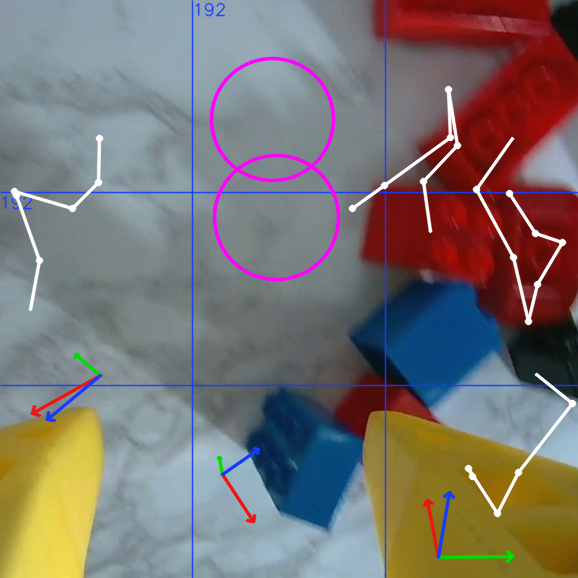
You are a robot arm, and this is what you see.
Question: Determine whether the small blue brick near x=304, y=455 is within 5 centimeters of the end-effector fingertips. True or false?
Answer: False.

